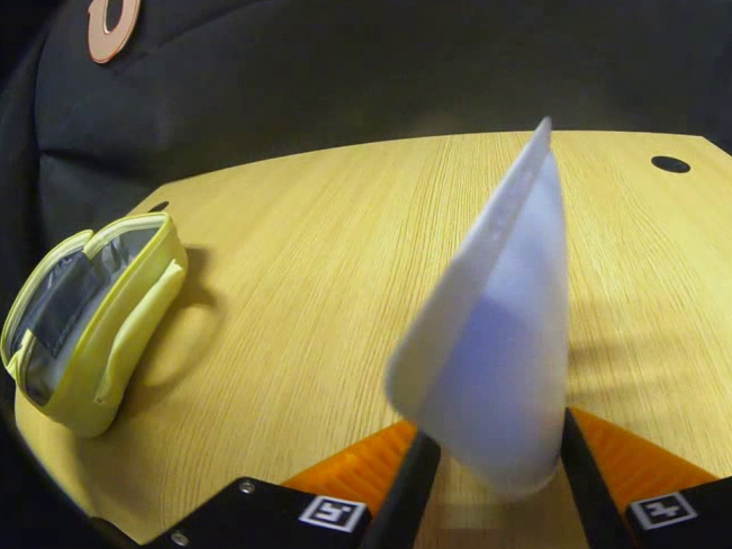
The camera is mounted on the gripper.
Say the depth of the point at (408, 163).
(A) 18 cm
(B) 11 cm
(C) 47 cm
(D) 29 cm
C
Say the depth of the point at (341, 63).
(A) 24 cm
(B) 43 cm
B
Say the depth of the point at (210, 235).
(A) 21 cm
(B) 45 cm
B
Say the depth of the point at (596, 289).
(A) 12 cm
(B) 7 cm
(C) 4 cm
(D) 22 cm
D
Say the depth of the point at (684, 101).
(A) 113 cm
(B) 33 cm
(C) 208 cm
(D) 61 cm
B
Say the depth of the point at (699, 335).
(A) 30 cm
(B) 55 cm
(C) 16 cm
C
